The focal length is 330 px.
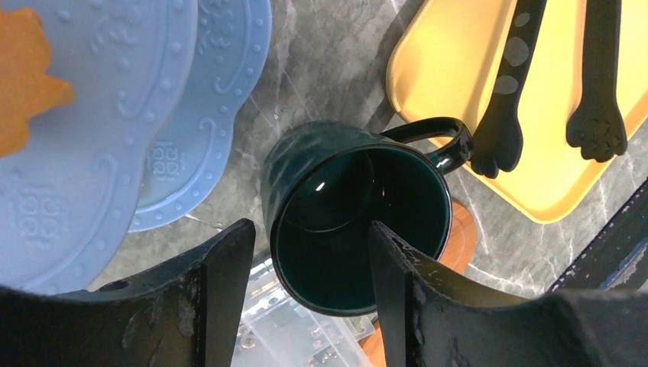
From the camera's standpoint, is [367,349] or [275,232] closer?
[275,232]

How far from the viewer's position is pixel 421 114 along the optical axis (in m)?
0.23

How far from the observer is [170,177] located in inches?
7.44

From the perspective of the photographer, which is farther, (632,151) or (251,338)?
(632,151)

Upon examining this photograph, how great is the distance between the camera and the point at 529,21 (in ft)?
0.67

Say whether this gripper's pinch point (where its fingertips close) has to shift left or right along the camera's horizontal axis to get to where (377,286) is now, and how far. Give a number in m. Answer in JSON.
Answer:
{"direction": "right", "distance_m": 0.026}

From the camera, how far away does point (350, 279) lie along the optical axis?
18.2 cm

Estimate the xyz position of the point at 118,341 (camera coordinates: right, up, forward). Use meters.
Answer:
(-0.034, -0.026, 0.054)

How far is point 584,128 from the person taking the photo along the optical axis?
0.26m

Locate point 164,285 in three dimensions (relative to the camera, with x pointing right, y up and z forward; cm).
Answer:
(-3.5, -2.2, 7.3)

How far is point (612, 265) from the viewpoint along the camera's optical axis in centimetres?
35.2

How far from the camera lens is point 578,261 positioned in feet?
1.10

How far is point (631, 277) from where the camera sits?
1.177 feet

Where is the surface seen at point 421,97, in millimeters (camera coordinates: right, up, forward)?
(67, 60, 225)

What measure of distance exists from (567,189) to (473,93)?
0.14m

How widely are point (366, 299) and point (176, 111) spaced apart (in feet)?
0.48

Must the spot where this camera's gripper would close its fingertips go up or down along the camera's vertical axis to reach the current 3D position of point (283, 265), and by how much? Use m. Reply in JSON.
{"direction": "down", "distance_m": 0.019}

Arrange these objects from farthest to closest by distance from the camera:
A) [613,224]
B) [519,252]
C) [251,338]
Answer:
[613,224]
[519,252]
[251,338]

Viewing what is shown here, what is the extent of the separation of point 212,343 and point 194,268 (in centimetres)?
2.5

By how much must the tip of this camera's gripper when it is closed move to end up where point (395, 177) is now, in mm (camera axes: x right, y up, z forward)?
(48, 22, 43)

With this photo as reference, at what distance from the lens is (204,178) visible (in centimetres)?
18.8

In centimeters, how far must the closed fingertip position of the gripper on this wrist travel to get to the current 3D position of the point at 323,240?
6.8

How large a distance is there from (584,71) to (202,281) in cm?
29.5

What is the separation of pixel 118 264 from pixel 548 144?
13.08 inches

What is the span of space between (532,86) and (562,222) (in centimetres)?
14.6

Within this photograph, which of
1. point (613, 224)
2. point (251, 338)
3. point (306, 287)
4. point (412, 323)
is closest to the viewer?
point (412, 323)

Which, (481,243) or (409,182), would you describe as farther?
(481,243)
